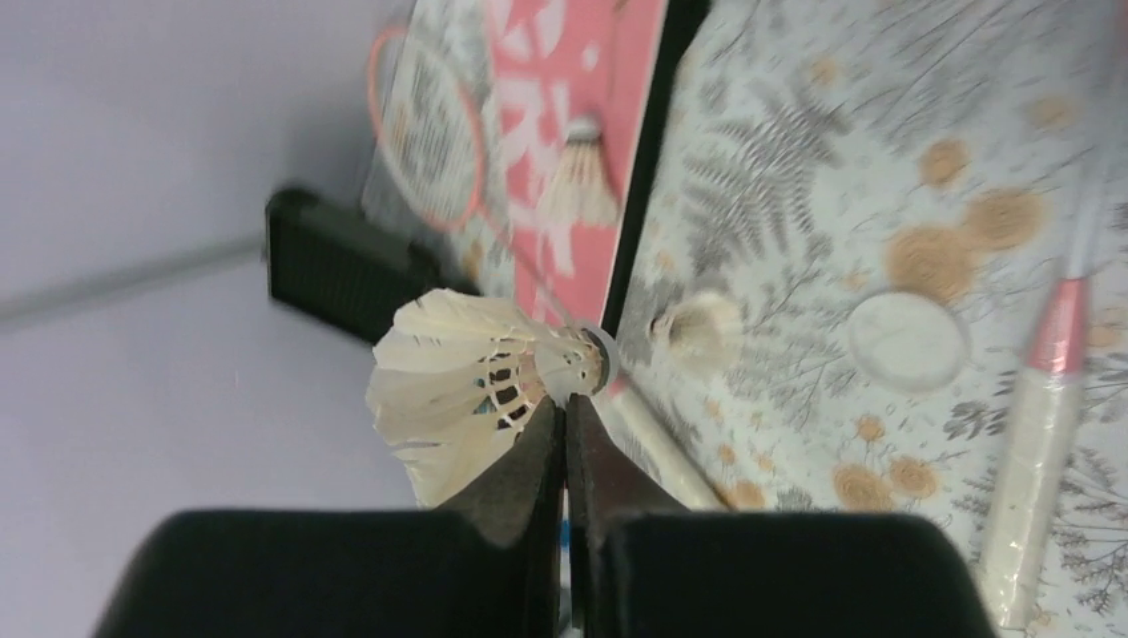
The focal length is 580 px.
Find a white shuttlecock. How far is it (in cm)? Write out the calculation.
Pixel: (577, 198)
Endpoints: (577, 118), (577, 222)
Size in the image = 222 - 118 = 104 px
True size ≈ 8.5 cm
Depth = focal length * true size / size in the image = 580 * 8.5 / 104 = 47.4 cm
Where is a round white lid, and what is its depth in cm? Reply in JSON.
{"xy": [910, 342], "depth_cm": 33.1}
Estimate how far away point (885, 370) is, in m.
0.350
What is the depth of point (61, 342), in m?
0.794
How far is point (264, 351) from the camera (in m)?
0.910
